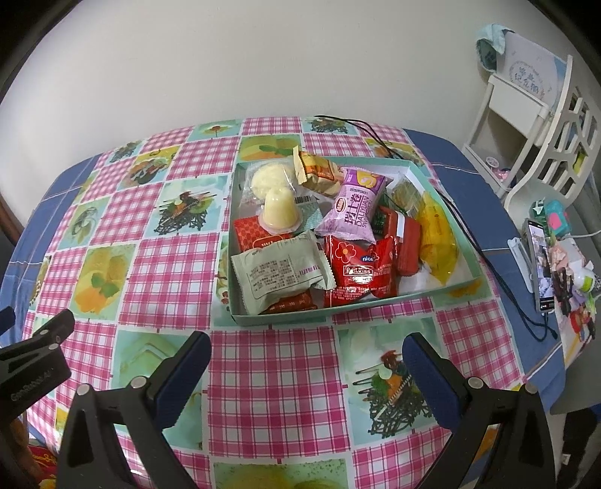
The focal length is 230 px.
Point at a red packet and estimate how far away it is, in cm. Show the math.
Location: (361, 272)
Opposite edges: (332, 271), (393, 270)
Apparent span = √((393 − 332)² + (271 − 270)²) = 61 px
Physical span ≈ 5.8 cm
Distance = focal length × physical span / apparent span = 230 × 5.8 / 61 = 21.9 cm
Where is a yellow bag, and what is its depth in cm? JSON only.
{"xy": [439, 252], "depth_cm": 22.3}
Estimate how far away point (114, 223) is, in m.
0.276
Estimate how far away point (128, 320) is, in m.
0.201
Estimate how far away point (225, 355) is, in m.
0.197
